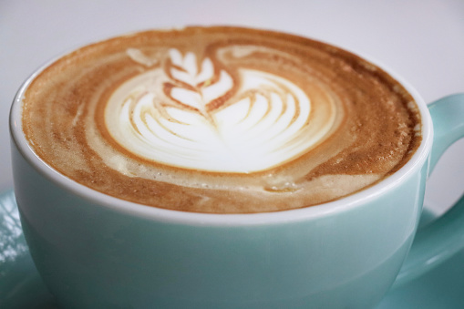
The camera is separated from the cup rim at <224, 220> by 20.3 centimeters.
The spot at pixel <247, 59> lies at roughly 28.9 centimeters from the camera.
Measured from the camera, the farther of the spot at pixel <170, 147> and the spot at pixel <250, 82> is the spot at pixel <250, 82>.
